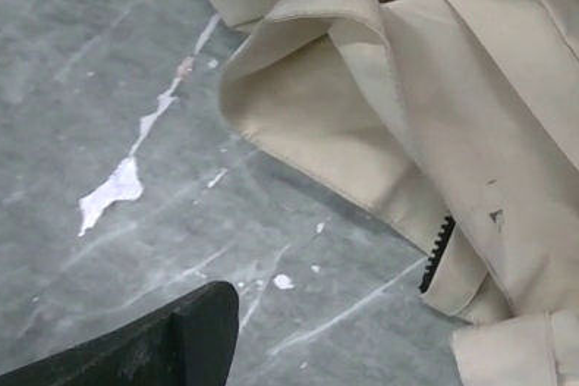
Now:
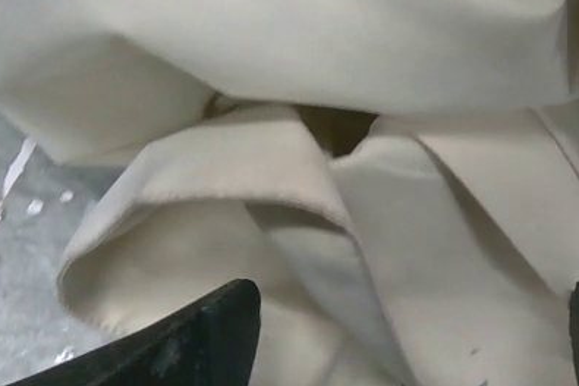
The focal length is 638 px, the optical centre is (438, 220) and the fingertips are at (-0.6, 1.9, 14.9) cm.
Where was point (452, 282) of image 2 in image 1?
[470, 115]
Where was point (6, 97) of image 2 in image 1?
out of view
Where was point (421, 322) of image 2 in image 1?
[446, 144]
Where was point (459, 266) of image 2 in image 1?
[475, 102]
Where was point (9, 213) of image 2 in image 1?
[197, 66]
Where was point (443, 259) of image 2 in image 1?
[461, 93]
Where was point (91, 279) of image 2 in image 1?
[239, 99]
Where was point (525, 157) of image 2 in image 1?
[518, 15]
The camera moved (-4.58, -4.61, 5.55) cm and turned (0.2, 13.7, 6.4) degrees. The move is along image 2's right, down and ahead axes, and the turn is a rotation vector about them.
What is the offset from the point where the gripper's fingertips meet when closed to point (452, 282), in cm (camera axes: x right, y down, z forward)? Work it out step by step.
Match in image 1: (470, 115)
Lens distortion: small
Without the rotation = (470, 115) rotated by (-0.2, -13.7, -6.4) degrees = (304, 121)
Shift in y = 121 − 282 = -161 px
Pixels from centre = 121 − 220 = -99 px
Depth = (focal length × move down − pixels from centre × move ahead) ÷ shift = (638 × (-4.61) − (-99) × 5.55) ÷ (-161) = (-2941.18 − (-549.45)) ÷ (-161) = -2391.73 ÷ (-161) = 14.9 cm
Right of the camera = (x − centre x) × depth ÷ focal length = (452 − 438) × 14.9 ÷ 638 = 0.3 cm
Down from the camera = (y − centre y) × depth ÷ focal length = (282 − 220) × 14.9 ÷ 638 = 1.4 cm
From the fingertips = (right, down, depth) − fingertips = (0.3, 1.4, 14.9) − (-0.6, 1.9, 14.9) = (0.9, -0.5, 0.0) cm
Between the fingers? yes
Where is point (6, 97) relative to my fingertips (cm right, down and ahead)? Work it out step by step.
Match in image 1: out of view, so can't triangulate
Depth by eye ≈ 13.3 cm
Right of the camera = (x − centre x) × depth ÷ focal length = (6 − 438) × 13.3 ÷ 638 = -9.0 cm
Down from the camera = (y − centre y) × depth ÷ focal length = (97 − 220) × 13.3 ÷ 638 = -2.6 cm
From the fingertips = (right, down, depth) − fingertips = (-9.0, -2.6, 13.3) − (-0.6, 1.9, 14.9) = (-8.4, -4.5, -1.6) cm
Between the fingers? no
